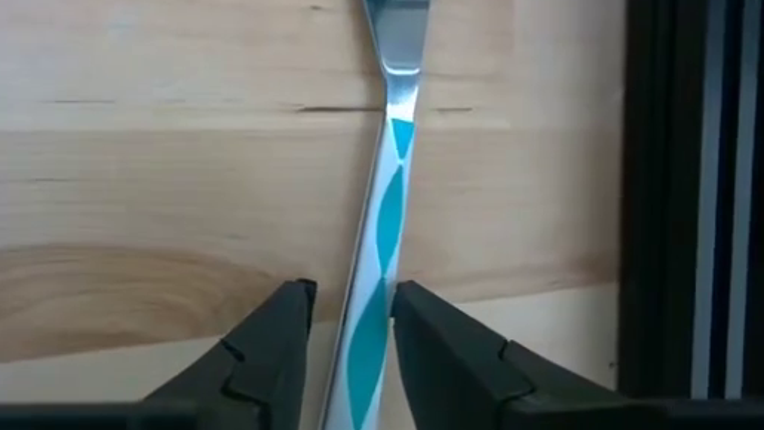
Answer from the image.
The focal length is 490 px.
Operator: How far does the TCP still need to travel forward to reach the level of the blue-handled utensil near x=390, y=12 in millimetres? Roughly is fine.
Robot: The blue-handled utensil near x=390, y=12: 20 millimetres.
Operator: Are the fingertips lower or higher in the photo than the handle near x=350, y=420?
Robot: In the photo, the fingertips appear higher than the handle near x=350, y=420.
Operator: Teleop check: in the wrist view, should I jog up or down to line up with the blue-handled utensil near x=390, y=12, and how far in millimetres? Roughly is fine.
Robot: You need 62 millimetres up.
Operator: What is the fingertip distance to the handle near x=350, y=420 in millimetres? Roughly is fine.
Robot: Something like 27 millimetres.
